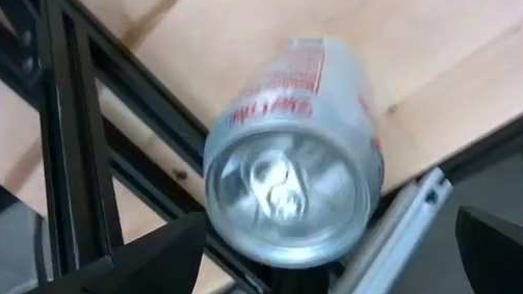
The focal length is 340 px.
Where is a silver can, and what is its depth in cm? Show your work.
Pixel: (293, 151)
Endpoints: (204, 177), (375, 136)
Size in the image = √((375 − 204)² + (177 − 136)²) = 176 px
Real size ≈ 6.2 cm
Depth = focal length × real size / size in the image = 340 × 6.2 / 176 = 12.0 cm
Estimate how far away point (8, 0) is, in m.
0.185
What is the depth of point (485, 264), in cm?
8.9
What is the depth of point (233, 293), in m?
0.319
